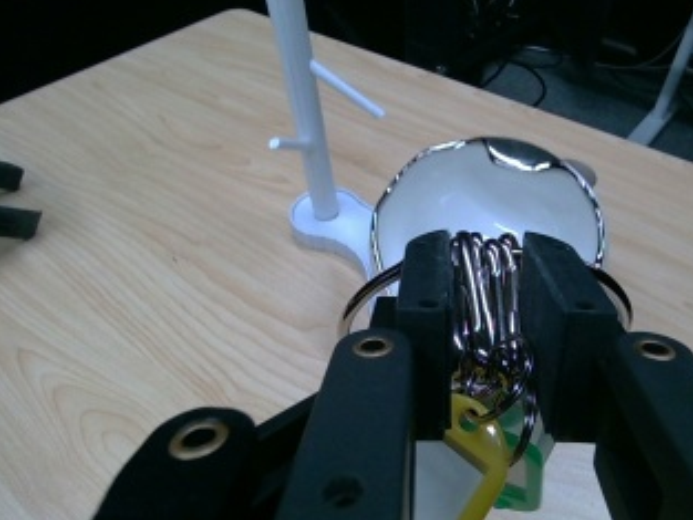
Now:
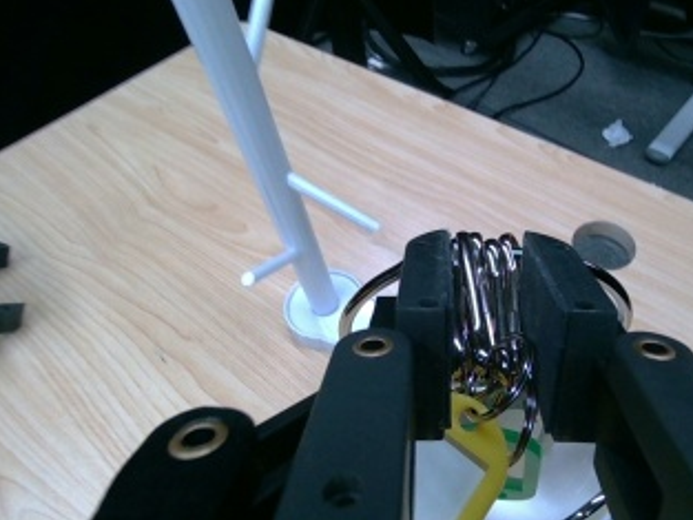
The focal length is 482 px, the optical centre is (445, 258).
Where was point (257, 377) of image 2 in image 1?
[264, 271]
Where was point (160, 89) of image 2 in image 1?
[162, 57]
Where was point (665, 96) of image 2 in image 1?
[620, 119]
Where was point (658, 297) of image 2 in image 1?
[616, 212]
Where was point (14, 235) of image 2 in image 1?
[24, 166]
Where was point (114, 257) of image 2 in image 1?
[123, 184]
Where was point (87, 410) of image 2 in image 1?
[103, 298]
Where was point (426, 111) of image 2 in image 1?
[410, 78]
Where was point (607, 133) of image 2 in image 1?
hidden
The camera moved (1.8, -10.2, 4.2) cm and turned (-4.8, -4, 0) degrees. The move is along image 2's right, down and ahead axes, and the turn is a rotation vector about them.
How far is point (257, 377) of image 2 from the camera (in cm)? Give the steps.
Match in image 1: (264, 271)
Lens distortion: small
Corrected for the turn = (264, 271) rotated by (4.8, 4, 0) degrees = (301, 231)
Parallax in y = 231 - 377 = -146 px
Pixels from centre = 231 - 258 = -27 px
Depth = (focal length * move down - pixels from centre * move ahead) / parallax = (482 * (-10.2) - (-27) * 4.2) / (-146) = (-4916.4 - (-113.4)) / (-146) = -4803 / (-146) = 32.9 cm
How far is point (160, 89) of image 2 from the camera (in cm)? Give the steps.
Match in image 1: (162, 57)
Lens distortion: small
Corrected for the turn = (162, 57) rotated by (4.8, 4, 0) degrees = (196, 17)
Parallax in y = 17 - 89 = -72 px
Pixels from centre = 17 - 258 = -241 px
Depth = (focal length * move down - pixels from centre * move ahead) / parallax = (482 * (-10.2) - (-241) * 4.2) / (-72) = (-4916.4 - (-1012.2)) / (-72) = -3904.2 / (-72) = 54.2 cm
